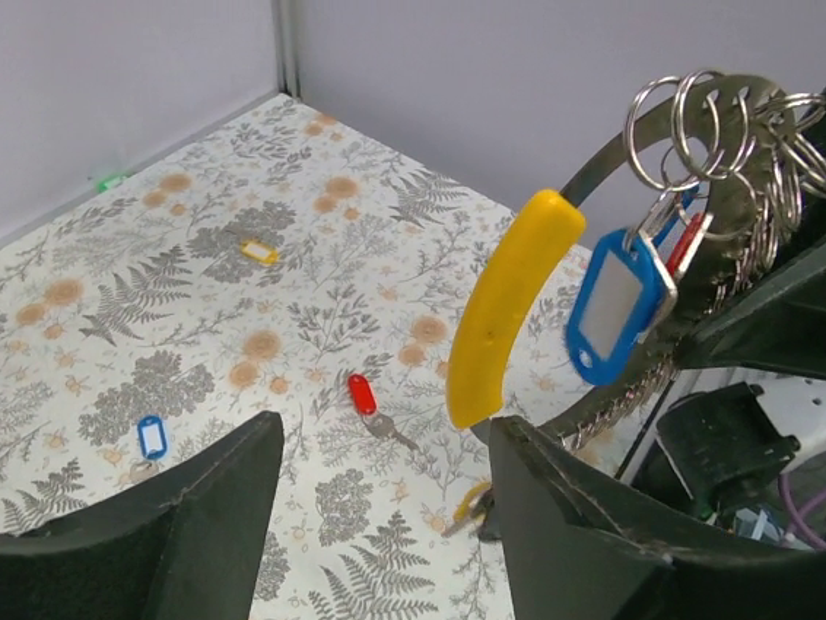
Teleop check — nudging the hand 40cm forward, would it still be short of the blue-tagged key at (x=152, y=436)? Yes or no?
No
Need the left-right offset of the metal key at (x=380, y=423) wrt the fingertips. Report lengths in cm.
1.3cm to the left
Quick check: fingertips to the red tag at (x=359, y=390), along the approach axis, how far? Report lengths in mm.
261mm
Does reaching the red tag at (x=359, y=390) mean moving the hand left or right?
Left
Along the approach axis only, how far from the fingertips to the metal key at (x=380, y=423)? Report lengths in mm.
228mm
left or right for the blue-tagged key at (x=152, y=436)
Left
